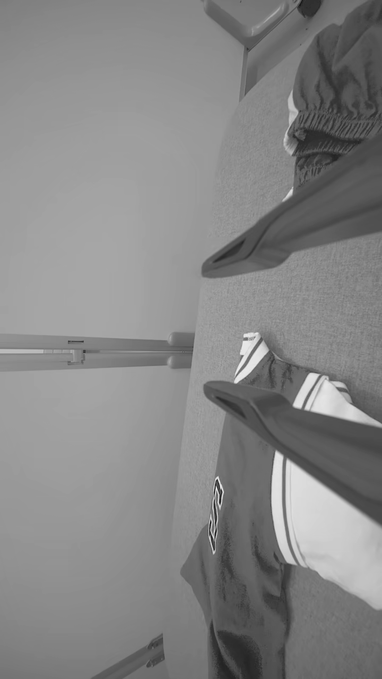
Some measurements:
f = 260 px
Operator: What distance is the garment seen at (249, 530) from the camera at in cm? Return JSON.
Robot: {"value_cm": 21.9}
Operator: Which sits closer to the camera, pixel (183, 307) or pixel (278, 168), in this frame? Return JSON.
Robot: {"value": "pixel (278, 168)"}
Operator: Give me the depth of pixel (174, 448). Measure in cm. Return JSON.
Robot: {"value_cm": 73.0}
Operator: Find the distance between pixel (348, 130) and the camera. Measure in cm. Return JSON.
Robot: {"value_cm": 18.8}
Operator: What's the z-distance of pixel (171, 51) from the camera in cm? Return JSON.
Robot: {"value_cm": 54.7}
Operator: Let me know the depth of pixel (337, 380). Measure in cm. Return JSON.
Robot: {"value_cm": 21.4}
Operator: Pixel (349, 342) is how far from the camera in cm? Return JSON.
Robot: {"value_cm": 20.9}
